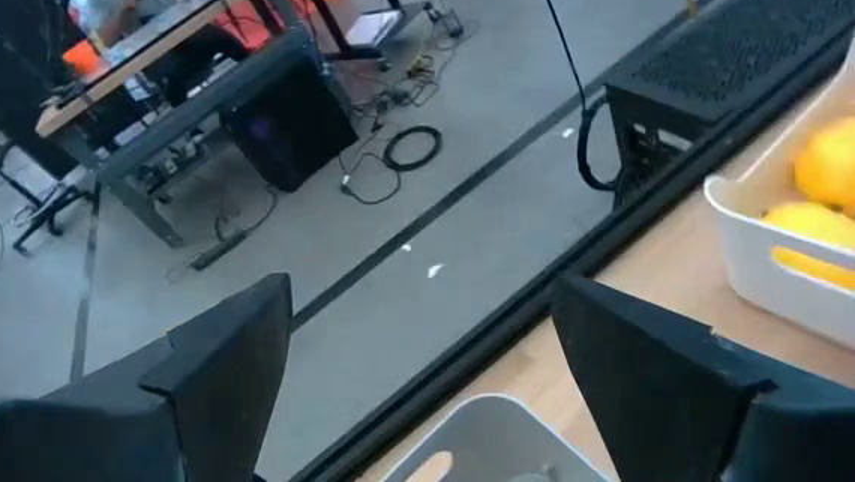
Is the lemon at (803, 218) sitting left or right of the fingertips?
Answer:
right
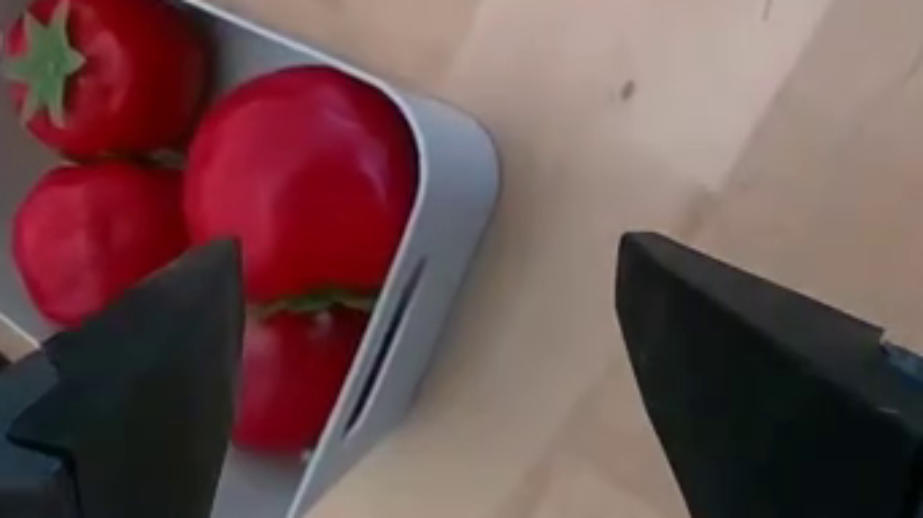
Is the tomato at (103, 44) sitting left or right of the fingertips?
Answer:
left
